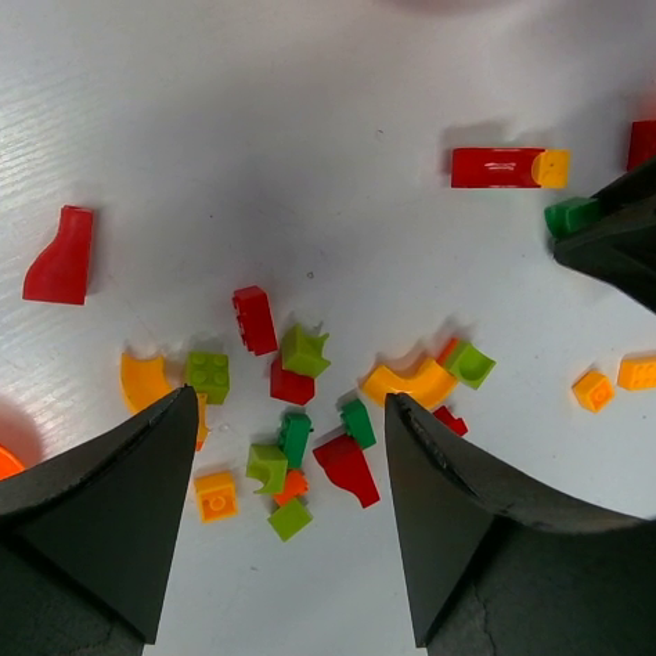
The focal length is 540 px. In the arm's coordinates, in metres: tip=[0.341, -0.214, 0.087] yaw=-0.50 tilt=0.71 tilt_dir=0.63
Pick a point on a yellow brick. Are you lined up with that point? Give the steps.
Yellow brick: pixel (640, 372)
Where the gripper would land if lowered vertically: (231, 333)
Error right in the picture ≈ 0.228 m
Error up in the picture ≈ -0.038 m
Picture right, in the arm's axes = (cos(yaw), sin(yaw)) = (cos(-0.50), sin(-0.50)) = (0.878, -0.479)
Picture up, in the arm's axes = (-sin(yaw), cos(yaw)) = (0.479, 0.878)
Move = error right * picture right + error up * picture up = 0.228 * (0.878, -0.479) + (-0.038) * (0.479, 0.878) = (0.182, -0.143) m
New position = tip + move = (0.341, -0.214) + (0.182, -0.143) = (0.523, -0.357) m
Distance to move = sqrt(0.182^2 + (-0.143)^2) = 0.231 m
Lined up (within 0.02 m)? 0.231 >= 0.02, so no
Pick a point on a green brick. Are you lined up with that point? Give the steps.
Green brick: pixel (289, 519)
Where the gripper would land if lowered vertically: (231, 333)
Error right in the picture ≈ 0.022 m
Error up in the picture ≈ -0.084 m
Picture right, in the arm's axes = (cos(yaw), sin(yaw)) = (cos(-0.50), sin(-0.50)) = (0.878, -0.479)
Picture up, in the arm's axes = (-sin(yaw), cos(yaw)) = (0.479, 0.878)
Move = error right * picture right + error up * picture up = 0.022 * (0.878, -0.479) + (-0.084) * (0.479, 0.878) = (-0.021, -0.084) m
New position = tip + move = (0.341, -0.214) + (-0.021, -0.084) = (0.320, -0.298) m
Distance to move = sqrt((-0.021)^2 + (-0.084)^2) = 0.087 m
Lined up (within 0.02 m)? 0.087 >= 0.02, so no
